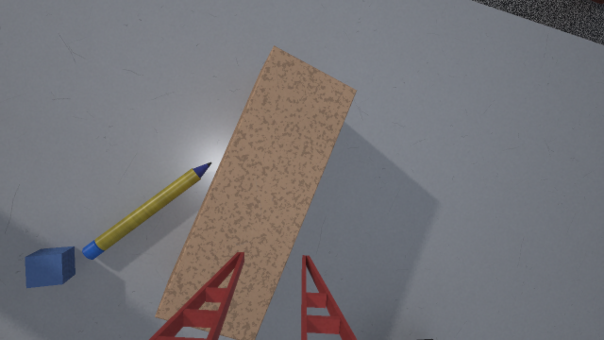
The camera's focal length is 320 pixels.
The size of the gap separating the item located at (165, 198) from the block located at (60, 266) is 7 millimeters.
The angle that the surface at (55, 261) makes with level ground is 0°.
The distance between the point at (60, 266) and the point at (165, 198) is 71 millimeters.
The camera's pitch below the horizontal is 74°.
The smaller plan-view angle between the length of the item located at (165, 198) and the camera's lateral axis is 37°.
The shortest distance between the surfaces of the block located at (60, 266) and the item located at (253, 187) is 59 millimeters.
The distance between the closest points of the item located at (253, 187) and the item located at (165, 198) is 5 millimeters.
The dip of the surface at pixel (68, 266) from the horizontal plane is 90°.
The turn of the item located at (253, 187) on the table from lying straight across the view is 67°.
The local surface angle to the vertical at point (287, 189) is 90°.
